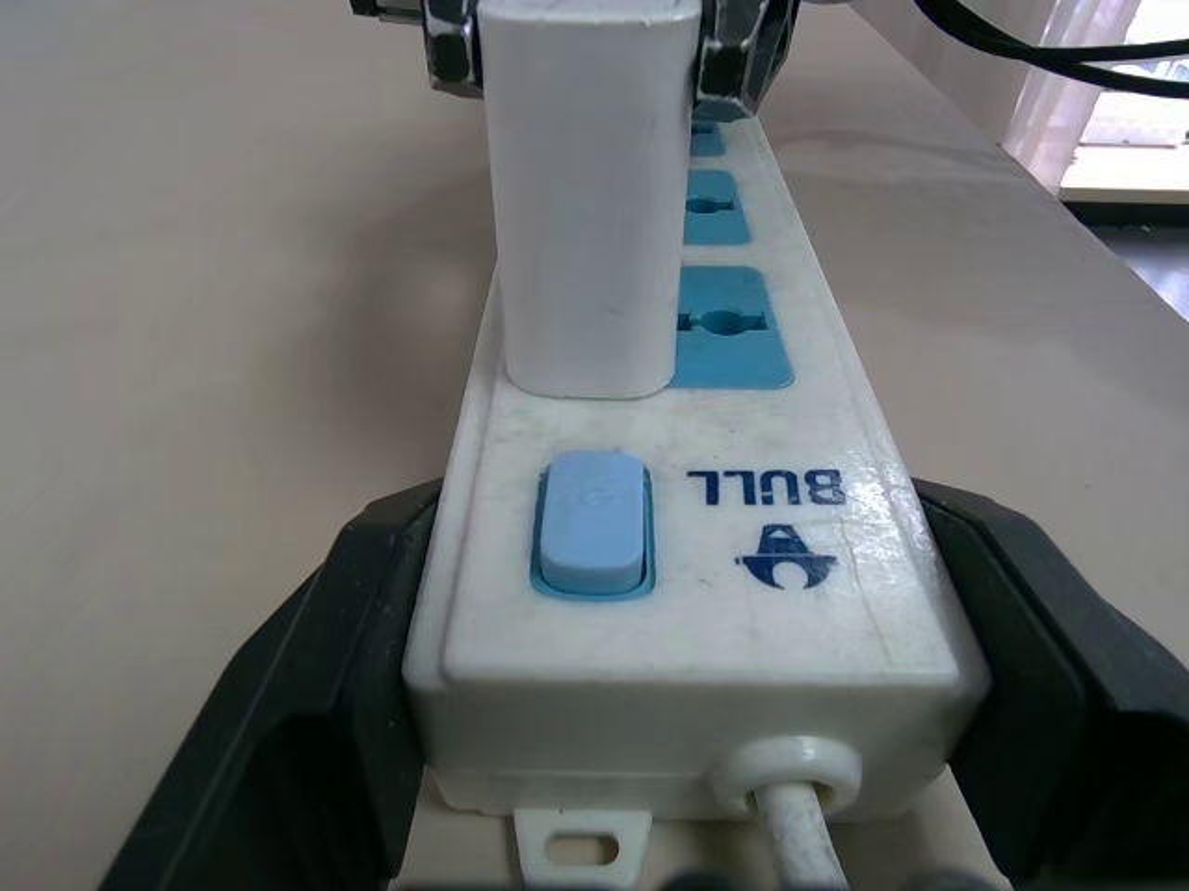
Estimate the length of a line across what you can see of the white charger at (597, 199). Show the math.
Actual span ≈ 2.3 cm
Edge pixels: (493, 199), (686, 199)
Span in pixels = 686 − 493 = 193 px
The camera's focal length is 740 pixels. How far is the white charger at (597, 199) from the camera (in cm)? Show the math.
Depth = focal length × actual span ÷ span in pixels = 740 × 2.3 ÷ 193 = 8.8 cm
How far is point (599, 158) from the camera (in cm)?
8.1
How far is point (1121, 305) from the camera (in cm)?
18.1
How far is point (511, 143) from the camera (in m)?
0.081
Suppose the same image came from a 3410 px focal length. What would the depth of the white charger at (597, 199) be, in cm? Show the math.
Depth = focal length × actual span ÷ span in pixels = 3410 × 2.3 ÷ 193 = 40.6 cm
